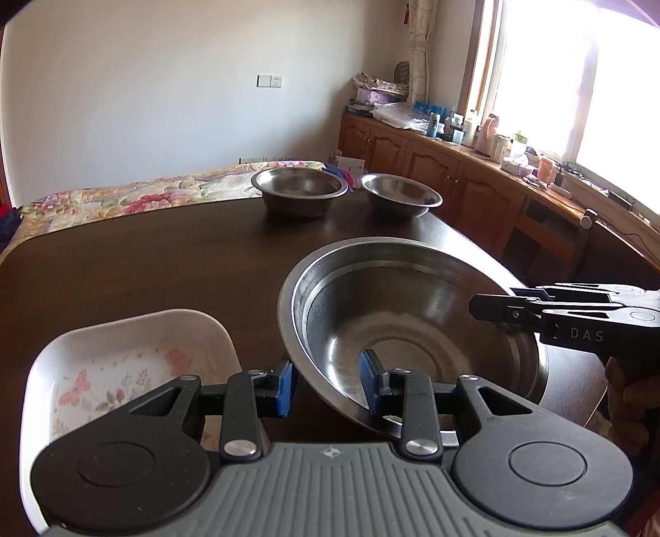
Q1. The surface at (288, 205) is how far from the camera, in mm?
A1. 369

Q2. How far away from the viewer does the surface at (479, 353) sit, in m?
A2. 0.201

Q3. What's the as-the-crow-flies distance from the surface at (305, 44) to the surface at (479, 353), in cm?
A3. 221.9

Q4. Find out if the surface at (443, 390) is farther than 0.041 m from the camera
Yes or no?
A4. yes

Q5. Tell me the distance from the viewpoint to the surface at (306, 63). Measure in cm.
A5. 169.2

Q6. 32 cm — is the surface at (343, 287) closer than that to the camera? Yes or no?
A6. yes

